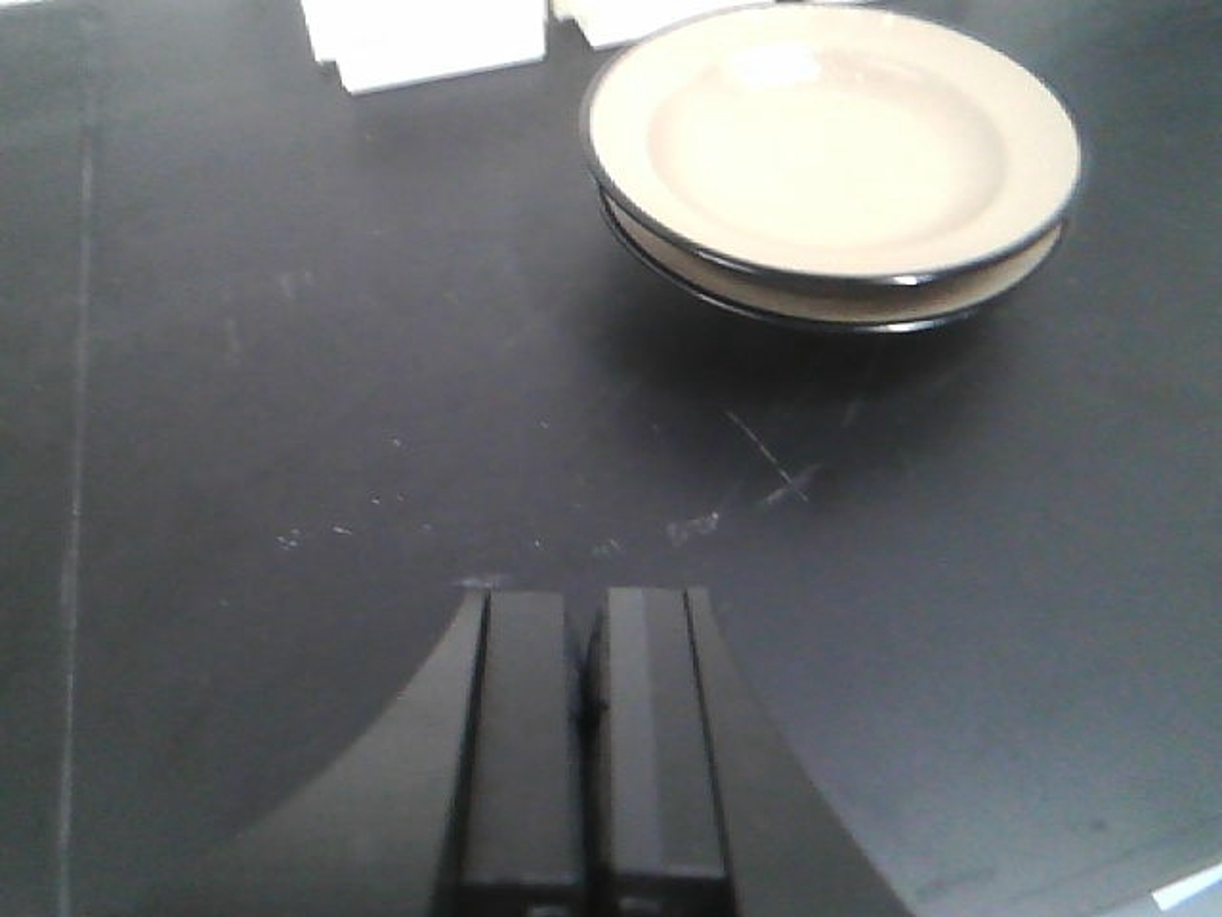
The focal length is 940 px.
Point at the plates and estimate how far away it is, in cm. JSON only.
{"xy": [831, 146], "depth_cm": 47.5}
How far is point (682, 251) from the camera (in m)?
0.403
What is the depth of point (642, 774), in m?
0.084
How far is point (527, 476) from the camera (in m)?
0.404
